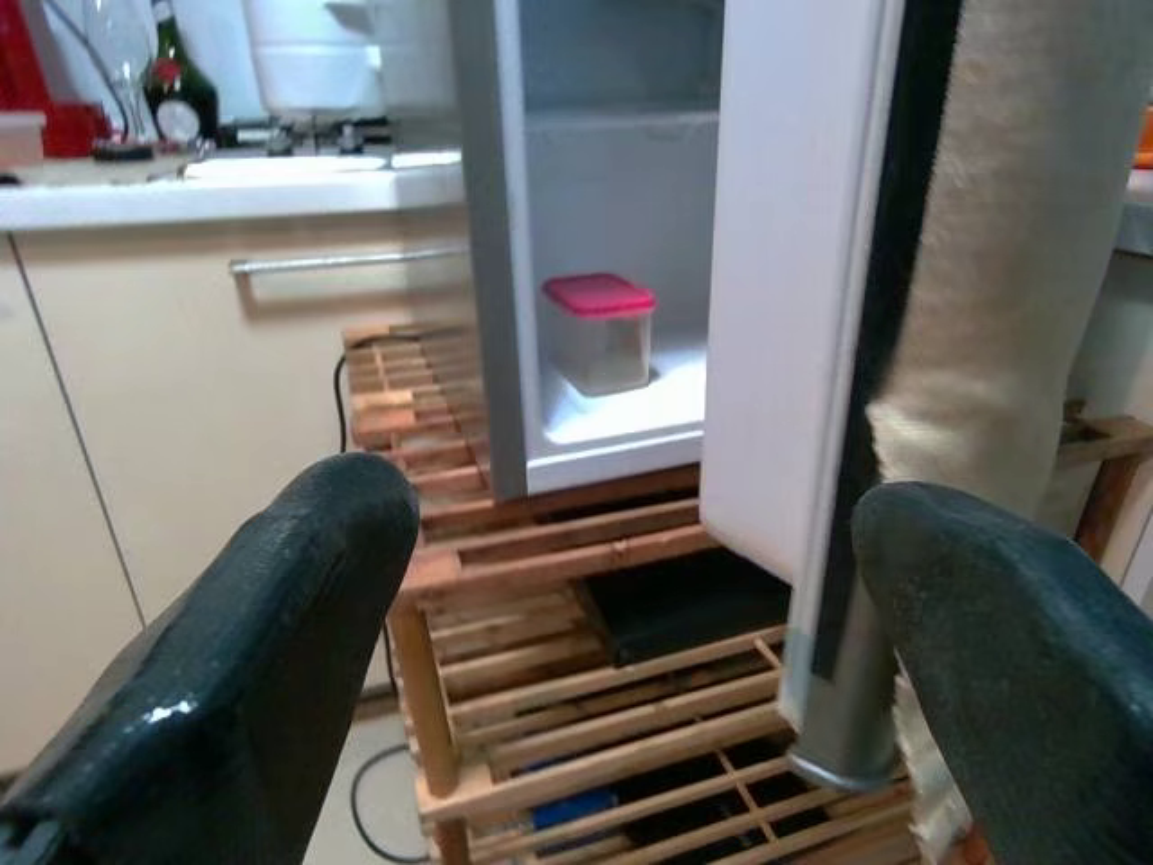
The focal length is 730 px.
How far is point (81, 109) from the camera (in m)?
0.925
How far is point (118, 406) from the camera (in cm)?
75.4
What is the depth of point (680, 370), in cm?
55.7
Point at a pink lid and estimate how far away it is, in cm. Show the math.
Location: (600, 292)
Edges: (550, 296), (654, 296)
Size in the image = 654 - 550 = 104 px
Actual size ~ 7.4 cm
Distance = focal length * actual size / size in the image = 730 * 7.4 / 104 = 51.9 cm
